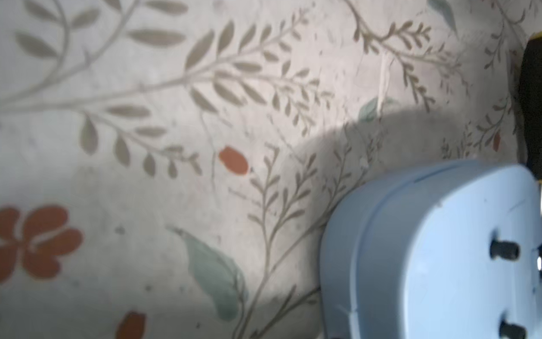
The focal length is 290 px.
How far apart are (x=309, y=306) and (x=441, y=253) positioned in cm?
4.8

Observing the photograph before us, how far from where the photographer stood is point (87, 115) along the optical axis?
7.5 cm

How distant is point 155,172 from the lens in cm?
8.0

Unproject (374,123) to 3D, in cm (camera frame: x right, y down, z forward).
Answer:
(4.1, -1.7, 11.1)

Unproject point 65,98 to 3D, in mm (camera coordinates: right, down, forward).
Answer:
(-44, -14, 73)

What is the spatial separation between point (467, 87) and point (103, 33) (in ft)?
0.501

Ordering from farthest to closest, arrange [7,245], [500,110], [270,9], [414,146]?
[500,110] > [414,146] > [270,9] > [7,245]

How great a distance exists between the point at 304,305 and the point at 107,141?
0.074 m

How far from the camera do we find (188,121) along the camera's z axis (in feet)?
0.274

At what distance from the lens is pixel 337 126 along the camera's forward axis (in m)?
0.104

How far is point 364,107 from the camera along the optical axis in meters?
0.109

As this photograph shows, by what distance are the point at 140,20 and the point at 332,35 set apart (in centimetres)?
5.9

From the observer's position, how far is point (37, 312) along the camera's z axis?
0.230 ft

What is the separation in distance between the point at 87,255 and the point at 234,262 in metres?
0.035

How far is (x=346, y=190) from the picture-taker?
10.5cm

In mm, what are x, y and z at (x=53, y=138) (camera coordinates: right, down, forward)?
(-46, -6, 72)

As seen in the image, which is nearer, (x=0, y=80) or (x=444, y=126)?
(x=0, y=80)

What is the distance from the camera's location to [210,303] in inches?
3.33

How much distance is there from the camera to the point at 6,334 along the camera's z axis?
6.8cm

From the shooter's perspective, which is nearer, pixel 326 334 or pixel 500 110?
pixel 326 334

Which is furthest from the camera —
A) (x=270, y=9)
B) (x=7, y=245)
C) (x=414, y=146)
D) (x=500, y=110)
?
(x=500, y=110)

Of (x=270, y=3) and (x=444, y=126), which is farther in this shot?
(x=444, y=126)
